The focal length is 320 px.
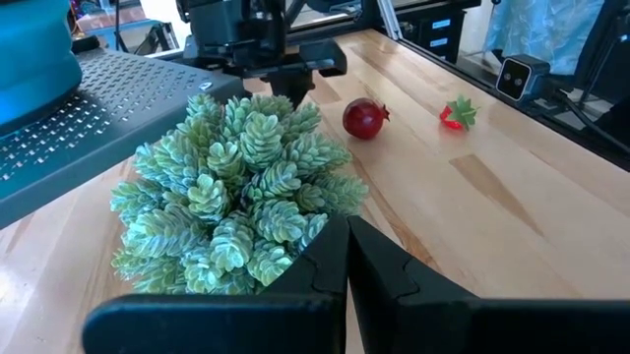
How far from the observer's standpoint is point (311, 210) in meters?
0.176

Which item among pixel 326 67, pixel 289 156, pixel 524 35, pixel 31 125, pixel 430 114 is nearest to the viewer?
pixel 289 156

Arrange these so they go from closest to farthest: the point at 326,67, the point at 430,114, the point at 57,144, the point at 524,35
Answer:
the point at 57,144 < the point at 326,67 < the point at 430,114 < the point at 524,35

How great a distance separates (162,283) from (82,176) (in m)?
0.076

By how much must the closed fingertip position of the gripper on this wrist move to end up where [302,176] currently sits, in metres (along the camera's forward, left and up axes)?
(0.068, 0.018, 0.021)

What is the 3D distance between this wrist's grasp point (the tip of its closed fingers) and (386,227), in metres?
0.195

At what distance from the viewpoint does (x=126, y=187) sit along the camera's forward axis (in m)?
0.178

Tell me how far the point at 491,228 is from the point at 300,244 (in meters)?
0.202

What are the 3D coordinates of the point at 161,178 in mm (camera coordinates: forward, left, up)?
(167, 81, 1)

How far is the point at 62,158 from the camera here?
0.176 metres

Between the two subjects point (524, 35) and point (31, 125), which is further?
point (524, 35)

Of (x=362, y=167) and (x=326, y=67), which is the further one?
(x=362, y=167)

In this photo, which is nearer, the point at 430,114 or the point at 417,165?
the point at 417,165

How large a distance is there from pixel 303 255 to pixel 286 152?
10.3cm

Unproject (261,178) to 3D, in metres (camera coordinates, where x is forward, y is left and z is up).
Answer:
(0.168, 0.029, 0.001)

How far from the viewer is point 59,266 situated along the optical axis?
309 mm

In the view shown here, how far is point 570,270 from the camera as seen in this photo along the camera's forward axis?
23.8cm

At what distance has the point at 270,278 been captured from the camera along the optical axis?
0.496 ft

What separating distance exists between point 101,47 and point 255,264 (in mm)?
364

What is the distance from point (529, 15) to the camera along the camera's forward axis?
2266 mm

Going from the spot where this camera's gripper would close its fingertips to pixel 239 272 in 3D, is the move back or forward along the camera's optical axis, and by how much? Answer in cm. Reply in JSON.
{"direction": "forward", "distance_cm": 4.8}

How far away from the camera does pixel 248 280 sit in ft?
0.523

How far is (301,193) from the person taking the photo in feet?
0.569

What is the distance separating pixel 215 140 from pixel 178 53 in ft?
2.283

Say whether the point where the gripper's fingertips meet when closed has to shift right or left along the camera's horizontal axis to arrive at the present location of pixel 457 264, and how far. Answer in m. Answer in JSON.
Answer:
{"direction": "right", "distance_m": 0.103}

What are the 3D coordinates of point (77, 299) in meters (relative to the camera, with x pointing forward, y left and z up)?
(0.277, 0.210, -0.105)

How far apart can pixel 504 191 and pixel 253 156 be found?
0.864 feet
